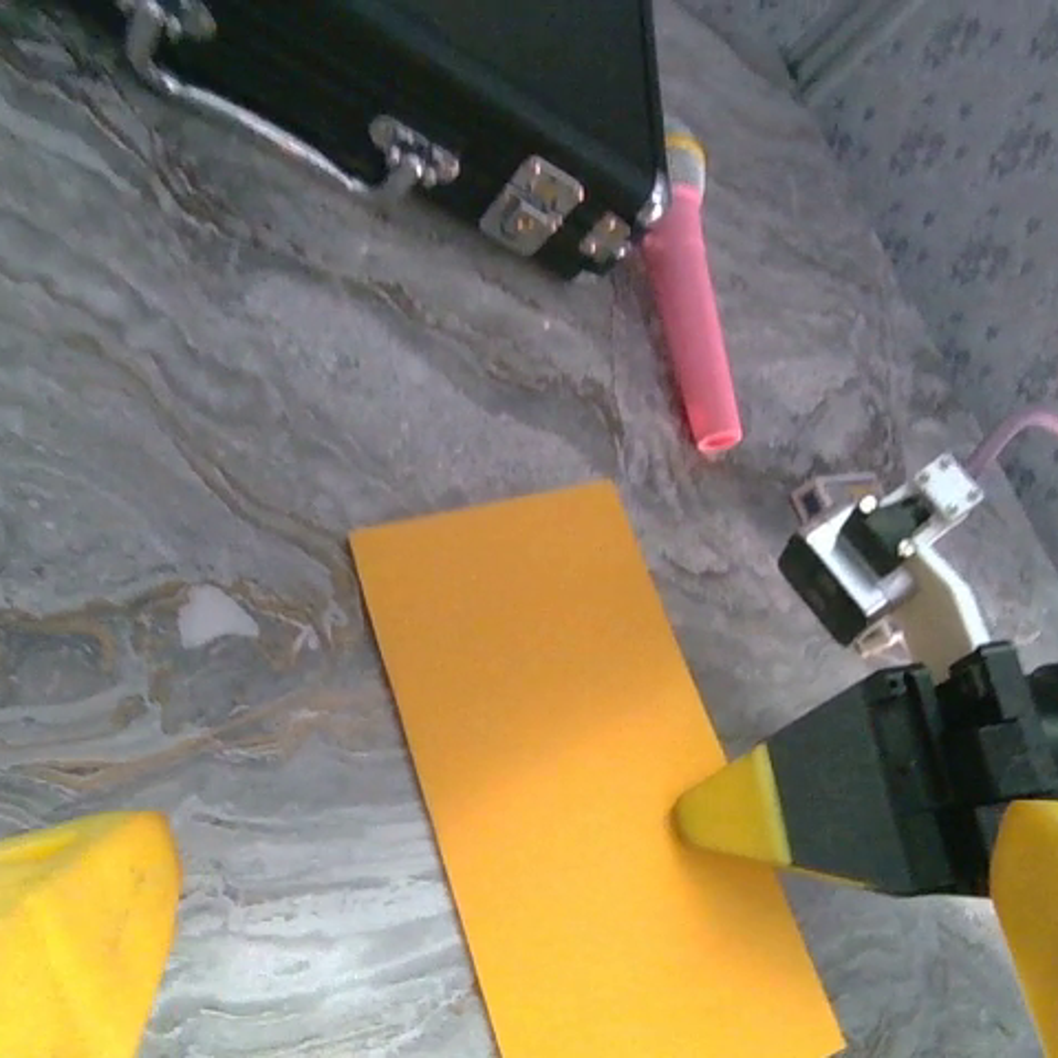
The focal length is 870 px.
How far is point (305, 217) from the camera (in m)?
0.326
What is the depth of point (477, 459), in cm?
32.7
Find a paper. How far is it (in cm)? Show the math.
Location: (560, 732)
Edges: (439, 841), (721, 753)
Apparent size = √((721 - 439)² + (841 - 753)²) = 295 px
Real size ≈ 9.8 cm
Depth = focal length × real size / apparent size = 870 × 9.8 / 295 = 28.9 cm
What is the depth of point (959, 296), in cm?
70.5
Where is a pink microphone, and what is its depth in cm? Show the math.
Location: (673, 247)
Edges: (652, 292), (711, 284)
Apparent size = √((711 - 652)² + (292 - 284)²) = 60 px
Real size ≈ 2.9 cm
Depth = focal length × real size / apparent size = 870 × 2.9 / 60 = 42.0 cm
